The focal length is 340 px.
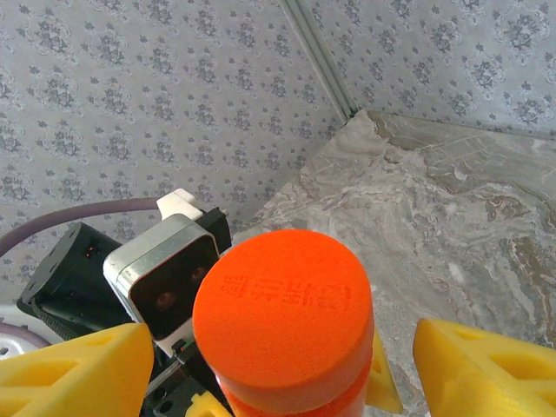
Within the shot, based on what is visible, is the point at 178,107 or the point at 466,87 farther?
the point at 178,107

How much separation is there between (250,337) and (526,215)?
49.7 centimetres

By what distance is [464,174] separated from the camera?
0.545 meters

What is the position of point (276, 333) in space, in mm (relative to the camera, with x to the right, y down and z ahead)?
(-1, 31, 84)

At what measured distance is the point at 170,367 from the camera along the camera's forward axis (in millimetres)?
166

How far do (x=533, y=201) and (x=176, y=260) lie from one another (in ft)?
1.647

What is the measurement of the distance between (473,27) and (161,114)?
0.552 m

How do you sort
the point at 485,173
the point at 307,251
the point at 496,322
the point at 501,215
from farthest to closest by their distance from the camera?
the point at 485,173 > the point at 501,215 > the point at 496,322 > the point at 307,251

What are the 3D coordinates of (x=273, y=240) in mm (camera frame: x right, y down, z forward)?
(-2, 10, 107)

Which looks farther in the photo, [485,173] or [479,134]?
[479,134]

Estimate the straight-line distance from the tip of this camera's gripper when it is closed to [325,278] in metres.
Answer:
0.020

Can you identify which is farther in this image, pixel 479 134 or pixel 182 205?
pixel 479 134

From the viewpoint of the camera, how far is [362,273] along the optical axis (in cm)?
9.3

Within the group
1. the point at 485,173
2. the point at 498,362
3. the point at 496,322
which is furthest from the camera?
the point at 485,173

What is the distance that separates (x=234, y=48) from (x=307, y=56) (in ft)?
0.607

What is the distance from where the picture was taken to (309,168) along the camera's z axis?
2.577 feet

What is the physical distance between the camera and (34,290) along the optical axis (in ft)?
0.621

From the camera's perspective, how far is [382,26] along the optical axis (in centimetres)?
60.7

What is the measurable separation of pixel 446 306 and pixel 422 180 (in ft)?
0.770

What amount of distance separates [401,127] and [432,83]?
10.9 centimetres

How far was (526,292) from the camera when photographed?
39.2 cm

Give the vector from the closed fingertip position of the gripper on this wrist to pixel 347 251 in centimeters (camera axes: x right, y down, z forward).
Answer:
(1.9, -2.3, 0.7)

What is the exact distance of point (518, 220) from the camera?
451 millimetres

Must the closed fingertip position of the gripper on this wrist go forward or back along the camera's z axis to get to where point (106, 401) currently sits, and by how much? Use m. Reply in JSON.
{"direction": "back", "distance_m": 0.022}

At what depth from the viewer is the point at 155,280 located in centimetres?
13.3

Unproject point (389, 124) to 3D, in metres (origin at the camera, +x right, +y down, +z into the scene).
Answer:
(0.239, -0.183, 0.733)

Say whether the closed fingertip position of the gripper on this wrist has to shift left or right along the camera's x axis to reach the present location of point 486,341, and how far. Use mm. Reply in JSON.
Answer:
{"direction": "right", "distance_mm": 45}
